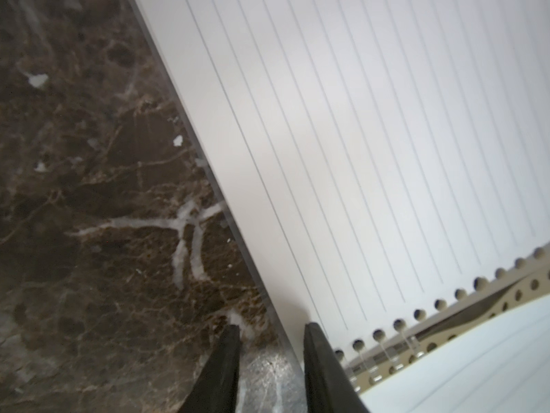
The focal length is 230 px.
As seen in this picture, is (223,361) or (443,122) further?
(443,122)

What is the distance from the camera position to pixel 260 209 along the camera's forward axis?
9.5cm

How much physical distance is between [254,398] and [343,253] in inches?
2.84

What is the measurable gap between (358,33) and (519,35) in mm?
67

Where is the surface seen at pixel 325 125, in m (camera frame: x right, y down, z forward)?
(0.020, -0.030, 0.092)

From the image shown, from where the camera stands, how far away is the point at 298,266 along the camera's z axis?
0.320 ft

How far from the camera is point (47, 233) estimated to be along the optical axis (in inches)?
3.60

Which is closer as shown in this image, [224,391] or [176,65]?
[224,391]

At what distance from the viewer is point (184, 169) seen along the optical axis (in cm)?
9.4

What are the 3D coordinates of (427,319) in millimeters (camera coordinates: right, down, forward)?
(66, 46, 101)

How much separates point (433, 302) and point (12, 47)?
0.635 ft

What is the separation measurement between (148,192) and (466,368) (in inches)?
6.07

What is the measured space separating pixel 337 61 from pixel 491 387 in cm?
14.7

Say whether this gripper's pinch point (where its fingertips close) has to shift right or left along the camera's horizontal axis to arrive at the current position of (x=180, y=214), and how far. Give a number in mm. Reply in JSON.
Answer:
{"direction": "left", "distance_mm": 37}

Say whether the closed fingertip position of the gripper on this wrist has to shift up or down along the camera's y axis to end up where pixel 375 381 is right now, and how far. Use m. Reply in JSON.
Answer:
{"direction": "down", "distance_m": 0.022}

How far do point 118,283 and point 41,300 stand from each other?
0.032 metres

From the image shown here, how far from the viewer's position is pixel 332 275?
98 mm

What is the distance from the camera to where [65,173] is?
90 millimetres

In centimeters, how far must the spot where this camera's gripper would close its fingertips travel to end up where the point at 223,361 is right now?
2.6

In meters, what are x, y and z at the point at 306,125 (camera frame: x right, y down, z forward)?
(0.012, -0.030, 0.092)

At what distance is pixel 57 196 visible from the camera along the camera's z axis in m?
0.091

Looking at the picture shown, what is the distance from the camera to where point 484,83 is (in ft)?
0.312

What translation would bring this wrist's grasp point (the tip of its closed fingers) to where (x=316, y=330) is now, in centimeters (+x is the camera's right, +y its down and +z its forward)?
(1.7, -0.6, -0.7)

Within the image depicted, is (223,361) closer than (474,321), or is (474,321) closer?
(223,361)

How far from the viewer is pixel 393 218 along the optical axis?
0.096 meters
